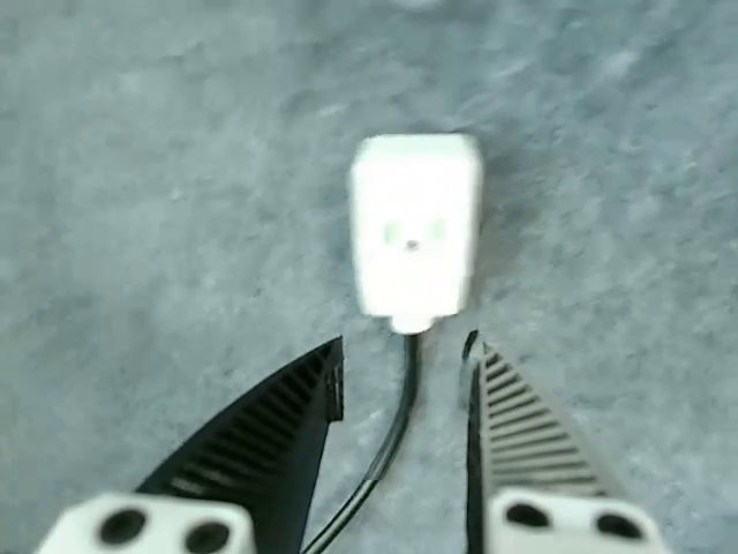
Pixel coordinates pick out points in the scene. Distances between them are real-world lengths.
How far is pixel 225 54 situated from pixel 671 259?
14.0 cm

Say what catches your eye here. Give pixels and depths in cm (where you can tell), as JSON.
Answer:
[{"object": "white plug", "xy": [415, 225], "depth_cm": 13.1}, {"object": "black cord", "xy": [397, 427]}]

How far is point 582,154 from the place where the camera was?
0.145m

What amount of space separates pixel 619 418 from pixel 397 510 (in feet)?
0.290

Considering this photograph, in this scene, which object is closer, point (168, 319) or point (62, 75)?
point (62, 75)

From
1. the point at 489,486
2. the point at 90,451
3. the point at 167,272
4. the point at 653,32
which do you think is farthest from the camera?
the point at 90,451

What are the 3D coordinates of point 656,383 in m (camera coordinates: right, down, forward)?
(0.093, 0.035, 0.170)

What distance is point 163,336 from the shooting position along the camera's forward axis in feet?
0.589

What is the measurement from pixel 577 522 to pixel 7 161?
179 mm

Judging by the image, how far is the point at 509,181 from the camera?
0.491ft

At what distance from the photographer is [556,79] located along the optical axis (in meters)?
0.138

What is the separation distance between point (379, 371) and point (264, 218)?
0.210 ft

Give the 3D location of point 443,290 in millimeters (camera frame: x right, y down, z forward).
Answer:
(20, 4, 141)

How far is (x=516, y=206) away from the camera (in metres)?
0.152

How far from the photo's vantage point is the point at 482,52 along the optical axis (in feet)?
0.449

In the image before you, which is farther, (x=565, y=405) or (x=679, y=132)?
(x=565, y=405)

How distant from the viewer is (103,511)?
0.073 m

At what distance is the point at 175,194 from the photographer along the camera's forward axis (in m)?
0.159
